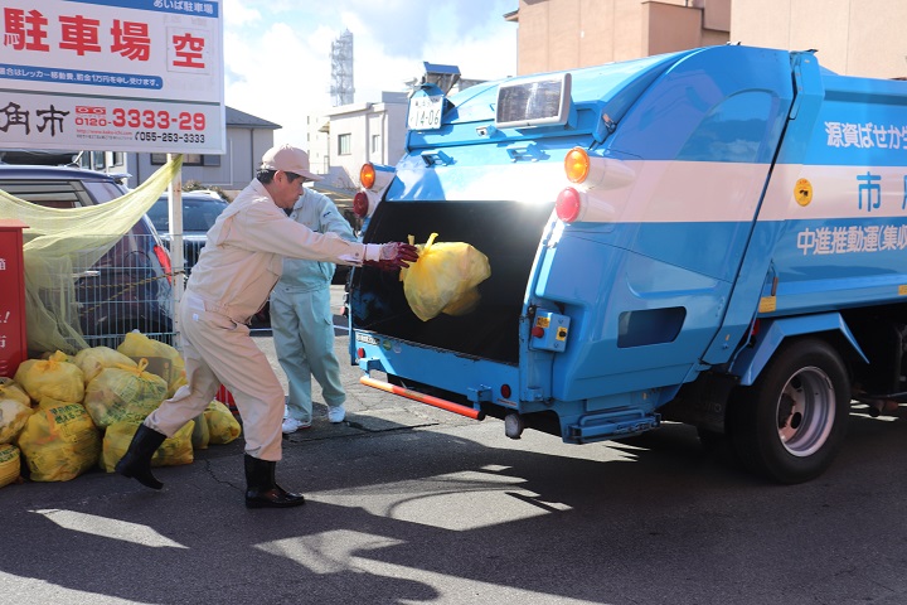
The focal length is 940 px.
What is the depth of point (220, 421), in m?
6.094
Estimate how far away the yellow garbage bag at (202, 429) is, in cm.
594.7
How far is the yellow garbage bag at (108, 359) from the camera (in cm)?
576.2
